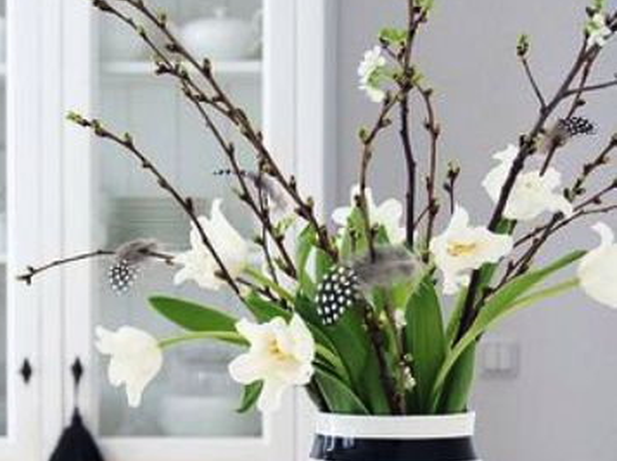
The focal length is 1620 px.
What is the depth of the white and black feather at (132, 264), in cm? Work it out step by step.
Edges: (153, 240), (111, 287)
Actual size ≈ 4.8 cm
Apparent size = √((153 − 111)² + (287 − 240)²) = 63 px
Depth = focal length × actual size / apparent size = 1620 × 4.8 / 63 = 123.4 cm
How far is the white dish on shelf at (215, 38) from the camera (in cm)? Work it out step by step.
Edges: (179, 35), (261, 35)
Actual size ≈ 15.2 cm
Apparent size = 261 − 179 = 82 px
Depth = focal length × actual size / apparent size = 1620 × 15.2 / 82 = 300.3 cm
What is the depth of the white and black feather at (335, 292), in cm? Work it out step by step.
Edges: (335, 267), (335, 323)
Actual size ≈ 3.9 cm
Apparent size = 323 − 267 = 56 px
Depth = focal length × actual size / apparent size = 1620 × 3.9 / 56 = 112.8 cm
